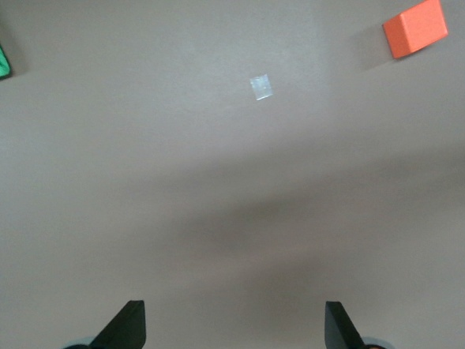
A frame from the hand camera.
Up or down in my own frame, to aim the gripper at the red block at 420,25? up
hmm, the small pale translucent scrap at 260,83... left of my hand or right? right
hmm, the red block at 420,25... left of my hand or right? right
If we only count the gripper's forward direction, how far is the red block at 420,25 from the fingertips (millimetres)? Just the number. 231
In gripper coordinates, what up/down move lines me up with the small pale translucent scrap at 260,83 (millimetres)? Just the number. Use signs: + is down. -192
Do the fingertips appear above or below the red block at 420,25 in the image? below
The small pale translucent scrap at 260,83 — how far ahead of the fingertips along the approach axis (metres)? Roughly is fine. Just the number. 0.28
